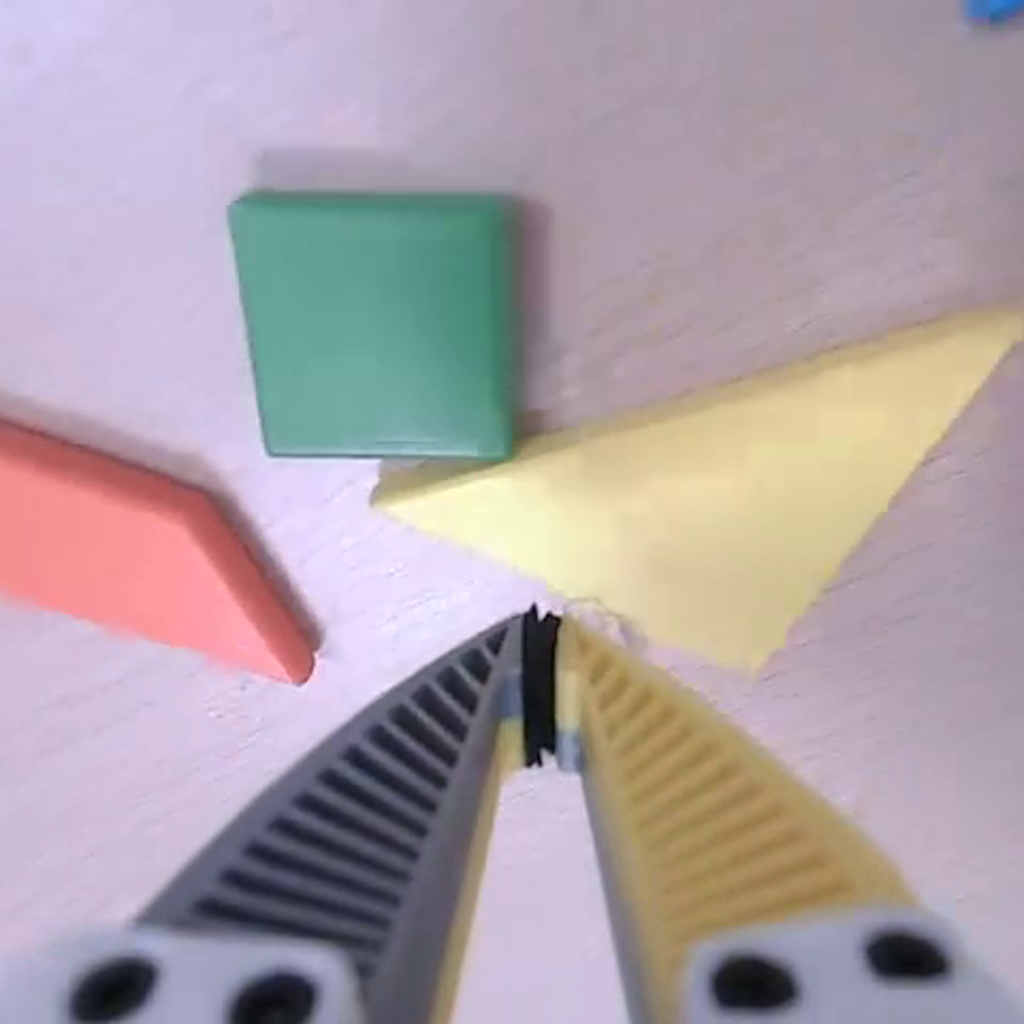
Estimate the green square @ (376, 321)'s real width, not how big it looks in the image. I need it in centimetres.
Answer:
around 3.5 cm
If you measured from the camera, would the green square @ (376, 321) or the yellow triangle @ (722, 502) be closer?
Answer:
the green square
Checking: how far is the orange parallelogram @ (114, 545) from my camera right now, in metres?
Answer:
around 0.139 m
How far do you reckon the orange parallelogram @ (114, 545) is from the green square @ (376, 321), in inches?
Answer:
around 2.1 in
